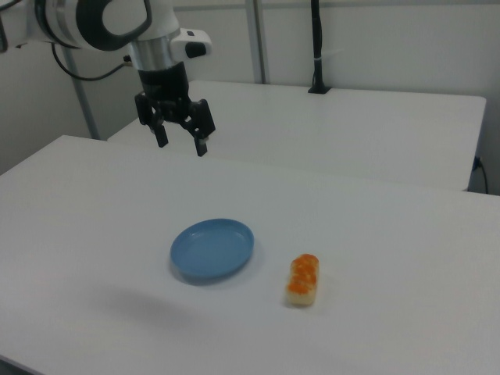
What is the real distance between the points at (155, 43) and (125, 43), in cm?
5.9
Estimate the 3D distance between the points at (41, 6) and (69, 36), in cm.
6.1
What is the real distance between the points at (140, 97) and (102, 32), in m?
0.21
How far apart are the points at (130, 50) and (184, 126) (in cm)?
15.0
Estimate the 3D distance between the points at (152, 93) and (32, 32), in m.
0.19
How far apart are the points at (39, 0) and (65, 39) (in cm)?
6.2
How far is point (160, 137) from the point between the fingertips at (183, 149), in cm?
4.8
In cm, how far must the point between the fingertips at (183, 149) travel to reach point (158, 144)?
4.8
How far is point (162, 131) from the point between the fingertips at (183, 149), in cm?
5.2
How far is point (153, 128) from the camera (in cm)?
85.5
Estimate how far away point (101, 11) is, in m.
0.61
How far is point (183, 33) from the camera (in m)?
0.74
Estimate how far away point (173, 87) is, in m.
0.76
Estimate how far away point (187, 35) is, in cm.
73.8
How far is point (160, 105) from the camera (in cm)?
81.0
